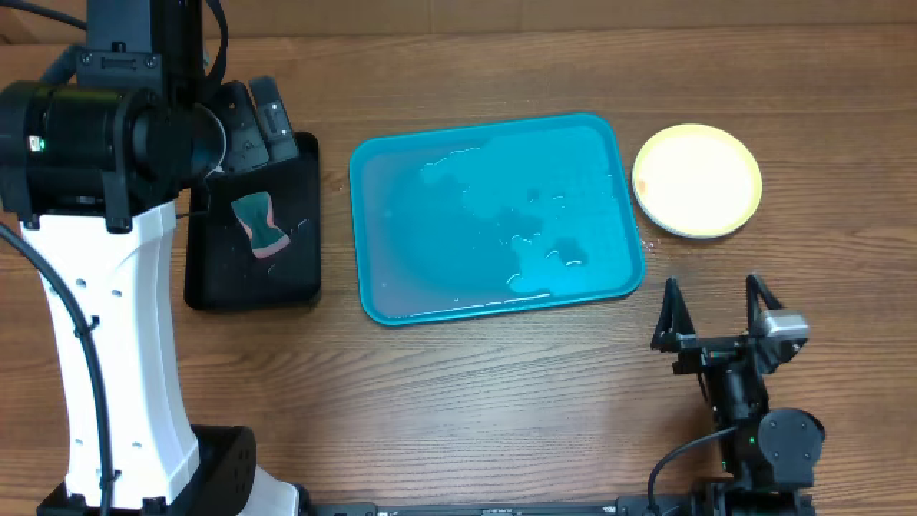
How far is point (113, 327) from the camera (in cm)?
35.2
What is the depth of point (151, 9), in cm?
37.5
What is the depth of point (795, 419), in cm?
57.8
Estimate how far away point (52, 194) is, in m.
0.33
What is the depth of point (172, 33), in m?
0.40
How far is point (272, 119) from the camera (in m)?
0.53
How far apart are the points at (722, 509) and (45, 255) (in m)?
0.60
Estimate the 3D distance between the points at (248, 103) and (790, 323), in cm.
56.7
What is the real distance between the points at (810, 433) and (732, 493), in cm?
11.2
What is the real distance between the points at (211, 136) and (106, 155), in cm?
12.8
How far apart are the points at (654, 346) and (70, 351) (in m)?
0.56
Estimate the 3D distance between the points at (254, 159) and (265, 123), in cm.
3.6
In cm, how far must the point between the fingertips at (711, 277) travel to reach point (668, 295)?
5.5
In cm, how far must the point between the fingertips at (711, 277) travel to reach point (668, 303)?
5.8
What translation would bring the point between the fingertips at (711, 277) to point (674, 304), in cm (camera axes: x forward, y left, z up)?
-3.1, 5.2, -2.8
